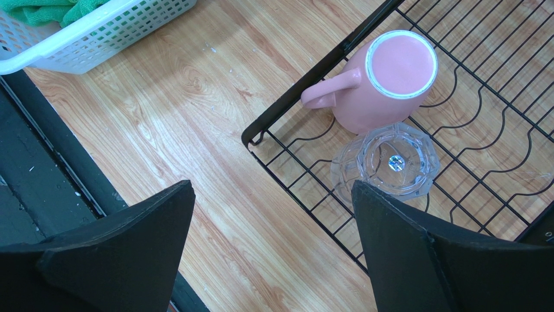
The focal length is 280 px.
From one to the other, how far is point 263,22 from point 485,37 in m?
0.28

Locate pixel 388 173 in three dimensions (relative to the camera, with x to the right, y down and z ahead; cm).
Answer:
(9.4, 1.6, 22.7)

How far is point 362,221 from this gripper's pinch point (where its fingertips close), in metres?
0.05

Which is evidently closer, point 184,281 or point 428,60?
point 428,60

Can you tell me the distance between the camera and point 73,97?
0.37 meters

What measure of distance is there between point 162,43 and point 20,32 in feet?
0.52

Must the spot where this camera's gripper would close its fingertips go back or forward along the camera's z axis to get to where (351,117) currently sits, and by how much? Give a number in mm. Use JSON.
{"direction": "forward", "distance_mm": 129}

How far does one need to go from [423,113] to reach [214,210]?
28.5 cm

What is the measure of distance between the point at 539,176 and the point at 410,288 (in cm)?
36.4

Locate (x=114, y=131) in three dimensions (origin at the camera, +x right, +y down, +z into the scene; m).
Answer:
(-0.206, -0.030, 0.360)

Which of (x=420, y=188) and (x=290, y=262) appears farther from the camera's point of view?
(x=290, y=262)

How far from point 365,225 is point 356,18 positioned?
1.061 ft

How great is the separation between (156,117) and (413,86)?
298mm

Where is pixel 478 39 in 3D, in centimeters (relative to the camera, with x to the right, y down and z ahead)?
(26.0, -14.6, 35.0)

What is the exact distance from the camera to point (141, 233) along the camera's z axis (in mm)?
92

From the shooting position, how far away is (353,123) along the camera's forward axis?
0.940 ft

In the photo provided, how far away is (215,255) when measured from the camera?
0.33 m

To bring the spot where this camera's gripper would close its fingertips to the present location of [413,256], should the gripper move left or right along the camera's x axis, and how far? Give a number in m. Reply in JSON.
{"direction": "right", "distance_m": 0.043}

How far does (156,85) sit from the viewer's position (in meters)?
0.37

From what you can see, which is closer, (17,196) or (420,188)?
(420,188)

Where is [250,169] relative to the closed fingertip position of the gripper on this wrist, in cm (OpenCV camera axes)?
(-2.8, 0.1, 19.6)

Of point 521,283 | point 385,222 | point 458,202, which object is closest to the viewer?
point 521,283

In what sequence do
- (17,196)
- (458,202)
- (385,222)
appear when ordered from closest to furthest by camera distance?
(385,222), (458,202), (17,196)

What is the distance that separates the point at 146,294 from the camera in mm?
95

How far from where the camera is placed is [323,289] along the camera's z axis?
32.3 centimetres

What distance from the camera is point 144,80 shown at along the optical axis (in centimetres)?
36.7

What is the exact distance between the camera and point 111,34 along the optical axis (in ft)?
1.04
